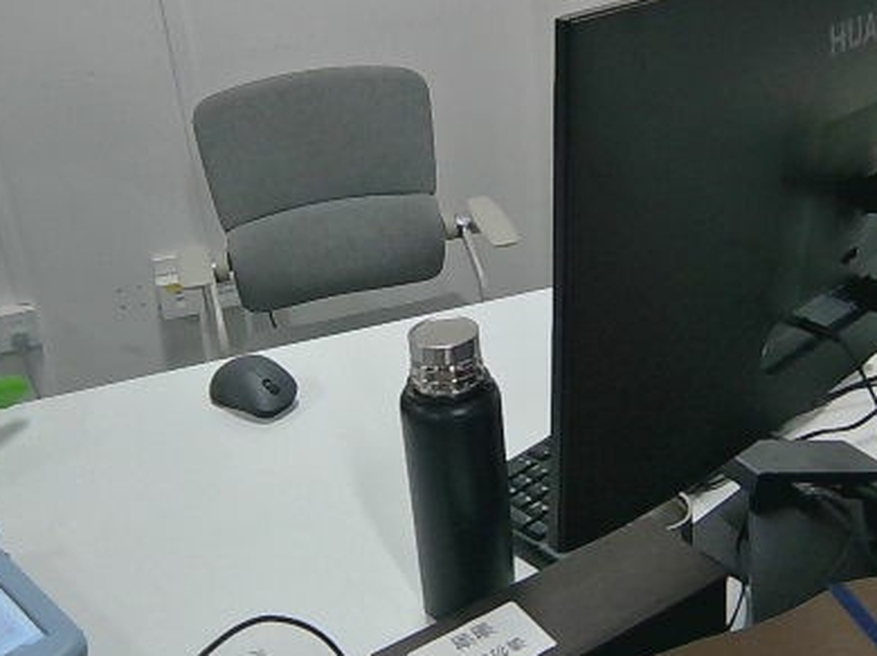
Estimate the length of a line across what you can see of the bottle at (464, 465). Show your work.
Physical size ≈ 6.6 cm
Edges: (408, 470), (504, 462)
Apparent size = √((504 - 408)² + (470 - 462)²) = 96 px
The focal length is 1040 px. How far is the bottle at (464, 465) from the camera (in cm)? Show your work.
Depth = focal length · physical size / apparent size = 1040 · 6.6 / 96 = 71.5 cm
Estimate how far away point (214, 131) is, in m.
1.870
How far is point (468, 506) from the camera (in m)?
0.710
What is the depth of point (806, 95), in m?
0.612
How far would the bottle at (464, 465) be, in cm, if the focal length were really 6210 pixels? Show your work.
Depth = focal length · physical size / apparent size = 6210 · 6.6 / 96 = 426.9 cm
